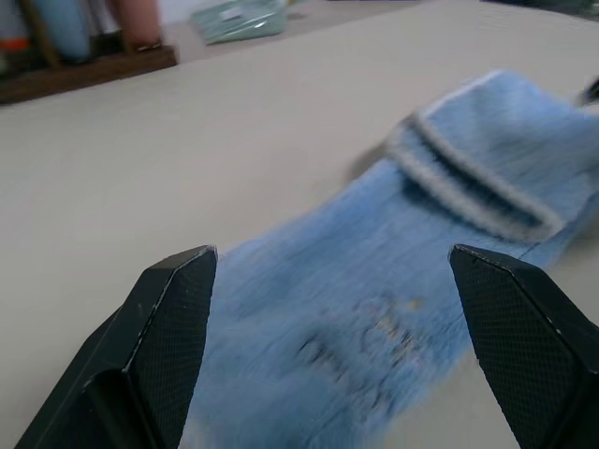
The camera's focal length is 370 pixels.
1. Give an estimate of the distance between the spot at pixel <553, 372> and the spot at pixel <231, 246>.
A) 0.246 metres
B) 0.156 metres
B) 0.156 metres
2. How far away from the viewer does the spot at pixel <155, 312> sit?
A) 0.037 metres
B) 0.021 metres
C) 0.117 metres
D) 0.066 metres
D) 0.066 metres
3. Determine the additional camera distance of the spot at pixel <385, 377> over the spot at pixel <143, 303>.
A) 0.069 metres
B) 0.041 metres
A) 0.069 metres
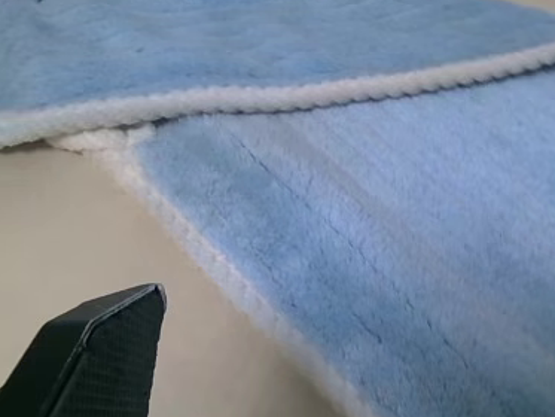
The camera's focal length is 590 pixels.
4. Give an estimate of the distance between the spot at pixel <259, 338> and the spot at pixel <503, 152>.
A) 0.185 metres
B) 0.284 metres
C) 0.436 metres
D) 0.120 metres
D) 0.120 metres
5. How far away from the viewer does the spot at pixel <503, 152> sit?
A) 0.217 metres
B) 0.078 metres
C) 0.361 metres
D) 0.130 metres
A) 0.217 metres
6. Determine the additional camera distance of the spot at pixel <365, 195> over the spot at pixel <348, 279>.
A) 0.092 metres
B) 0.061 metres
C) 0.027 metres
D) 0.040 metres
C) 0.027 metres
